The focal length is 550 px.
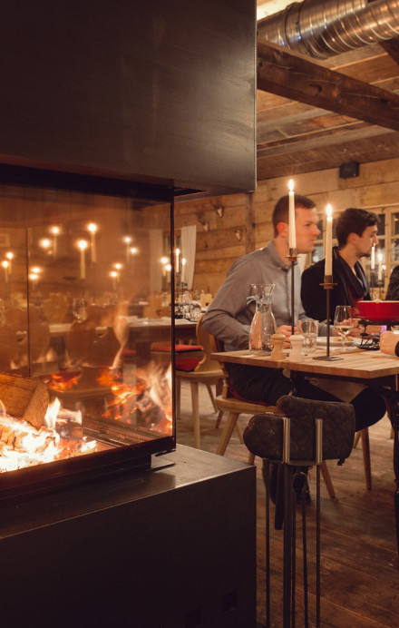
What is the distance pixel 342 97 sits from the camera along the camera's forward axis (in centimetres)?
451

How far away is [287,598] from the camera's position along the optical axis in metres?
1.15

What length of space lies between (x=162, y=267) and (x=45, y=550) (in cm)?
76

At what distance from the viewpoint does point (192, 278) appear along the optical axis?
8.66m

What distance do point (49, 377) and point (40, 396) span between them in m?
0.06

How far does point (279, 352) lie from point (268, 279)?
0.64 meters

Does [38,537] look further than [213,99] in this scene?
No

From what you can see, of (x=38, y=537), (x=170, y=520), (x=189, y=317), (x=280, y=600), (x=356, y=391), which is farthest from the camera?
(x=189, y=317)

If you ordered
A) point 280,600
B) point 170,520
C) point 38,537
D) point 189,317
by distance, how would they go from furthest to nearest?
point 189,317
point 280,600
point 170,520
point 38,537

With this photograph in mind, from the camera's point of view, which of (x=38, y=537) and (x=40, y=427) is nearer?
(x=38, y=537)

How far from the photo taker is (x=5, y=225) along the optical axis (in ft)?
3.99

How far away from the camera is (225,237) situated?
826 centimetres

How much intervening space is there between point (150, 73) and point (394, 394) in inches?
53.1

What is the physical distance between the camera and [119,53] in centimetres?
120

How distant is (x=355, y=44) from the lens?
3459 millimetres

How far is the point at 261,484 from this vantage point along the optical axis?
2658 millimetres

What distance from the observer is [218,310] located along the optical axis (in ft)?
8.21

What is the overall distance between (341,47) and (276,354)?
97.7 inches

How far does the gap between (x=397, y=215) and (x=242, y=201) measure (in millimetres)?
2279

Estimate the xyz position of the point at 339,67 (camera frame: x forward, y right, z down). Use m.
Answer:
(4.95, 1.26, -2.22)

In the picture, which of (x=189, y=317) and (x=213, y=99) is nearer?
(x=213, y=99)

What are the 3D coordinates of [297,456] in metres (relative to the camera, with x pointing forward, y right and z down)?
(1.11, 0.20, 0.29)

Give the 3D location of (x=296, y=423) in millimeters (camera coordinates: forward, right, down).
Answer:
(1113, 196, 222)
